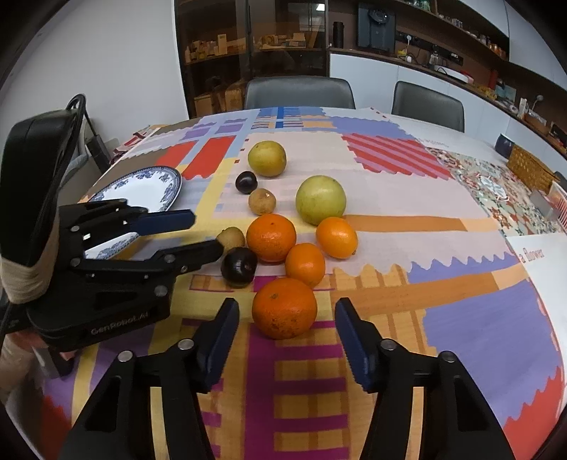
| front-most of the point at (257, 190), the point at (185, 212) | the point at (185, 212) |
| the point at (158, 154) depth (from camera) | 0.384 m |
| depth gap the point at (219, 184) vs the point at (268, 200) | 0.061 m |
